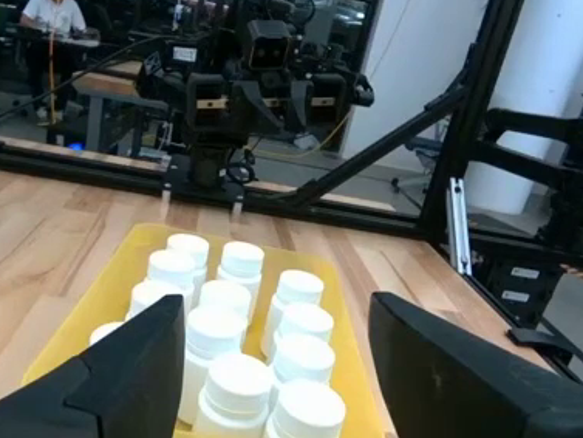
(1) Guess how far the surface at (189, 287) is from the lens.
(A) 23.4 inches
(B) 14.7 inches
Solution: B
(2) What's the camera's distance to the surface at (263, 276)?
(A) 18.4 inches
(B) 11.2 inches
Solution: A
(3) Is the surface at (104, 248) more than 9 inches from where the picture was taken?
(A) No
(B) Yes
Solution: B
